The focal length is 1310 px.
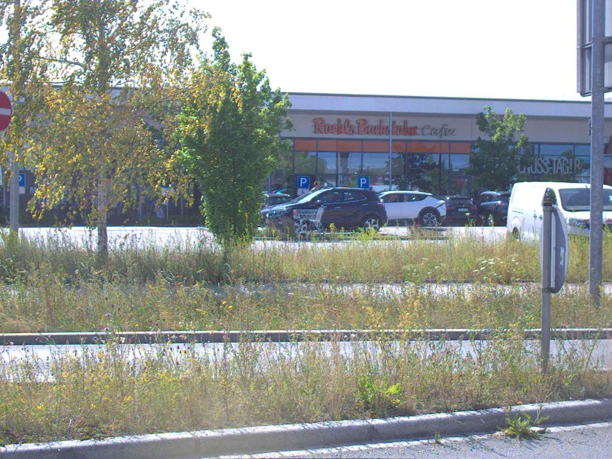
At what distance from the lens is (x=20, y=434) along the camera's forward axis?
7.11 metres

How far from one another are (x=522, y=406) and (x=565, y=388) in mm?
549

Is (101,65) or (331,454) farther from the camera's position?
(101,65)

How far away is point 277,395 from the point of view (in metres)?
7.82

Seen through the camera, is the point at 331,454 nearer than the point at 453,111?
Yes

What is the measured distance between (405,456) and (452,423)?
57cm

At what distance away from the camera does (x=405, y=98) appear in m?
66.3

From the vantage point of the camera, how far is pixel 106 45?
2037 cm

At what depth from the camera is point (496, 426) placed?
25.8 ft

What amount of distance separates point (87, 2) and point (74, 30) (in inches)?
25.8

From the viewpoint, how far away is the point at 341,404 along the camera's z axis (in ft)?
25.8

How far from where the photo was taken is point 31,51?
2102cm

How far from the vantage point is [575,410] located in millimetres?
8229

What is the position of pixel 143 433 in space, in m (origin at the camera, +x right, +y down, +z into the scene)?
(-0.89, 1.11, 7.17)

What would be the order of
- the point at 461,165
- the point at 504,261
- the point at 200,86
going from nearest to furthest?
the point at 504,261, the point at 200,86, the point at 461,165

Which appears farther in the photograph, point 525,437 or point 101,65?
point 101,65

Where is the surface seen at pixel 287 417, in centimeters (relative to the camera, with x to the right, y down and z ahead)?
(-11, 108, 759)

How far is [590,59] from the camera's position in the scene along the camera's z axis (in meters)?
16.2

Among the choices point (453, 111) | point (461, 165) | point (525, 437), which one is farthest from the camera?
point (461, 165)

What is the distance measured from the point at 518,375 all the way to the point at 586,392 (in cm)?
48

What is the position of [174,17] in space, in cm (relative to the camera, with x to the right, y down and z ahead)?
(-212, -338, 2105)

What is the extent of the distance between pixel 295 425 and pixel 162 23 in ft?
47.2

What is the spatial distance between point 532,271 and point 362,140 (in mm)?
50528
